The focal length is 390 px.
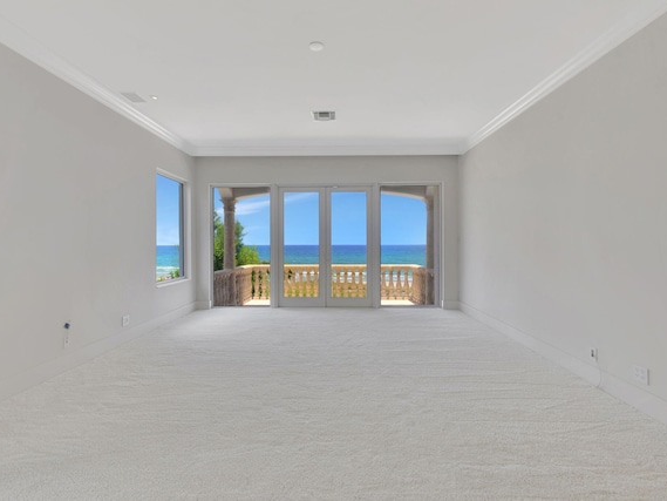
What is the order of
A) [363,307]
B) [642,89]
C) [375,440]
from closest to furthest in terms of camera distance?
1. [375,440]
2. [642,89]
3. [363,307]

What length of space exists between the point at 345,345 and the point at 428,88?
2.78 meters

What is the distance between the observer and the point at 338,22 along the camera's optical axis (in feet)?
9.07

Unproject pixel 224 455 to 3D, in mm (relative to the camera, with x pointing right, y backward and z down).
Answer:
(-564, -2026, 1060)

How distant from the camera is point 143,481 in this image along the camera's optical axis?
5.92ft

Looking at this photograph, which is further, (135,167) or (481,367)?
(135,167)

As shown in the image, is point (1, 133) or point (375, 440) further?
point (1, 133)

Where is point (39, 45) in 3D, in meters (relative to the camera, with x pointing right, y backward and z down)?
(-2.25, -2.98, -1.57)

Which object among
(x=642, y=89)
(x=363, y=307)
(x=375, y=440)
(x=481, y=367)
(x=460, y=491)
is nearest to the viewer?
(x=460, y=491)

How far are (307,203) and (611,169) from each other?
4467 mm

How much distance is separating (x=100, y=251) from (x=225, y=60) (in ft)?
7.31

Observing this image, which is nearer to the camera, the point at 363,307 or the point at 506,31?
the point at 506,31

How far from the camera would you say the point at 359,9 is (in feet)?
8.56

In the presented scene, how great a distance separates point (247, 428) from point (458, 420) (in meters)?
1.28

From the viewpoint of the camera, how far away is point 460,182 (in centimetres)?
641

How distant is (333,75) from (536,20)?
166 centimetres

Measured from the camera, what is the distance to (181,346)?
417 cm

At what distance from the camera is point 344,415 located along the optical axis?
2496mm

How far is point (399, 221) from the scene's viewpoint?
663 cm

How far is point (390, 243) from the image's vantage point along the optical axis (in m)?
6.66

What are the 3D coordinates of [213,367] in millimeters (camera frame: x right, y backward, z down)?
(-1058, -3461, 1036)

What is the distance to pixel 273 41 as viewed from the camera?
301 cm

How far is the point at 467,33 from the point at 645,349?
251 cm
